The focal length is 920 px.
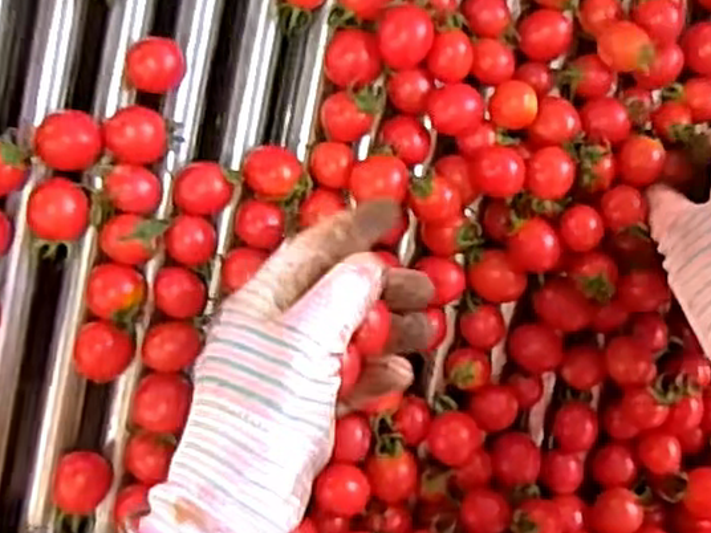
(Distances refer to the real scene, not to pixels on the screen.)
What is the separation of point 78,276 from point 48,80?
0.321 feet

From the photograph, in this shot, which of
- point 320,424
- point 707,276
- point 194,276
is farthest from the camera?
point 194,276

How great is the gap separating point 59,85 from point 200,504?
0.232 m

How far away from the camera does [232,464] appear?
348 mm

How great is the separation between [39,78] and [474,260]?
0.774 ft

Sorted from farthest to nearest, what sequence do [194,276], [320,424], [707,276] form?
[194,276] > [707,276] > [320,424]

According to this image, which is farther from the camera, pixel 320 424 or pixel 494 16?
pixel 494 16

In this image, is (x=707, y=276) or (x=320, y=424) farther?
(x=707, y=276)

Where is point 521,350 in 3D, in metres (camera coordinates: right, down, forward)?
(0.093, 0.047, 0.506)

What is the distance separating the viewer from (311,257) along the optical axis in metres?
0.401

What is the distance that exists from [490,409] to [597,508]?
87 mm

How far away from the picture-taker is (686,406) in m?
0.497

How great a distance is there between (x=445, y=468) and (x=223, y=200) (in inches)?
7.23

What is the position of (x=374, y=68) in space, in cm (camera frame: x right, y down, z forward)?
(1.1, -10.0, 46.1)

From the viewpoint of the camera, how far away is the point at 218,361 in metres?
0.368

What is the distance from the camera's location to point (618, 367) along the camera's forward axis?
0.495 m

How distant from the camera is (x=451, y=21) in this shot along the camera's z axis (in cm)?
45.6

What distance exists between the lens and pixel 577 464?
0.520m

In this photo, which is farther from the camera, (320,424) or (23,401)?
(23,401)

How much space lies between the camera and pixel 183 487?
34.6 centimetres

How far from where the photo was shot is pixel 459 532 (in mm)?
489

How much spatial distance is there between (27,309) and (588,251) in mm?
286

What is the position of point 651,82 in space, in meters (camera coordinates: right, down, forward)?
(0.161, -0.100, 0.483)
